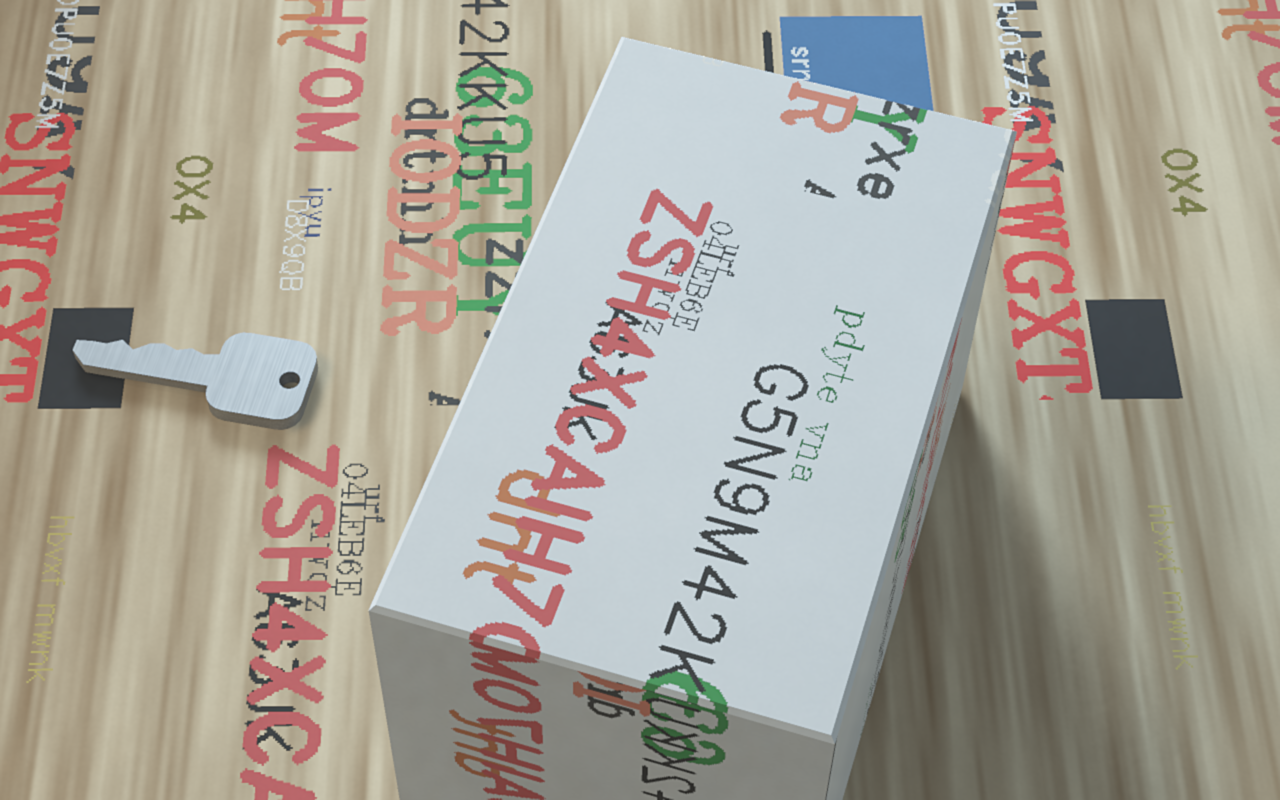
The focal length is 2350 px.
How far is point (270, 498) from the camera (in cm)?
42.6
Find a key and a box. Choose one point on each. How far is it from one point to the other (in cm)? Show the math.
Key: pixel (222, 376), depth ~ 43.7 cm
Box: pixel (693, 448), depth ~ 34.5 cm
Difference across the image ~ 8.6 cm
Depth difference = 43.7 - 34.5 = 9.2 cm
Straight-line distance = sqrt(difference across the image**2 + depth difference**2) = sqrt(8.6**2 + 9.2**2) = 12.6 cm
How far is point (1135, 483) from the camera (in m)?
0.43
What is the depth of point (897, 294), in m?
0.36
